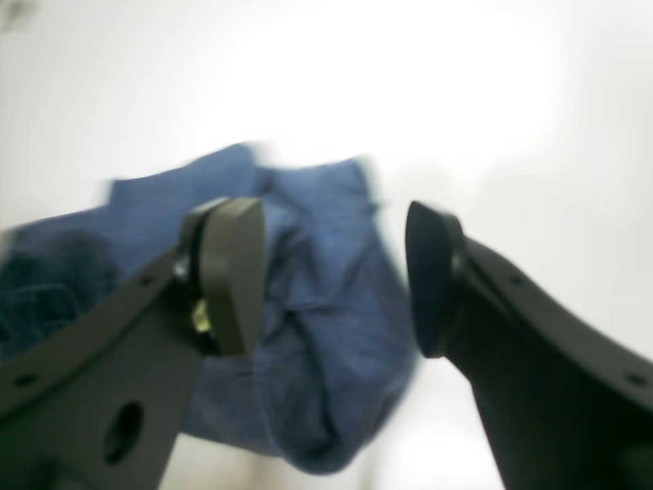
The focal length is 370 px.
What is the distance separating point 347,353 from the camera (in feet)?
0.604

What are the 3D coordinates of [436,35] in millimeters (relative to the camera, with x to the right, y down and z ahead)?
(69, -130, 230)

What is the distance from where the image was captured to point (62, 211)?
1.377 feet

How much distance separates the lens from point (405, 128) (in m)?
0.226

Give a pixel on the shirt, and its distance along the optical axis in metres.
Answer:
(319, 327), 0.191 metres

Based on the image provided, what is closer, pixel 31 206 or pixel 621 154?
pixel 621 154

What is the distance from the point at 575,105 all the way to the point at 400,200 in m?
0.097

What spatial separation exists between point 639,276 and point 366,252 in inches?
4.70

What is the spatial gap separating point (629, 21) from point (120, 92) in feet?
1.467

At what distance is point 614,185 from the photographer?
16.7 cm

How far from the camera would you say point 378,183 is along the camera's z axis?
21.9 centimetres

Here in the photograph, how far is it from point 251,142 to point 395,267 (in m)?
0.166

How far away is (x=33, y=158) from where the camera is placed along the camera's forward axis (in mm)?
492

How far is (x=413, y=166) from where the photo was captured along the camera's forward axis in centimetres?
21.8

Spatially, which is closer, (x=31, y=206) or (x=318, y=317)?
(x=318, y=317)

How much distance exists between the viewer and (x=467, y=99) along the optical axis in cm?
21.1

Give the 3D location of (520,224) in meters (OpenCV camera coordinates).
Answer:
(0.096, -0.010, 0.183)
